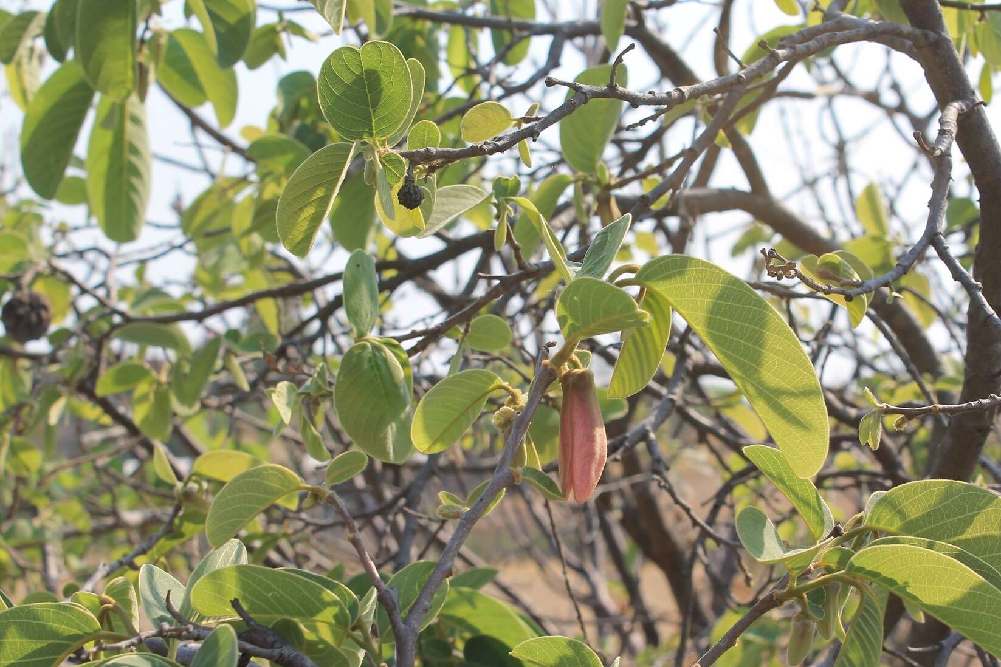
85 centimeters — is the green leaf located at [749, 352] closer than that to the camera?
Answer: Yes
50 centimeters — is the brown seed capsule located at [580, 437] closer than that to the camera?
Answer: Yes
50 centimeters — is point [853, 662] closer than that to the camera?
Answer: Yes
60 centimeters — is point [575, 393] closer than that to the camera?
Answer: Yes
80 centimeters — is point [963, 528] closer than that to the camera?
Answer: Yes
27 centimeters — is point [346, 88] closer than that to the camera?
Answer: No
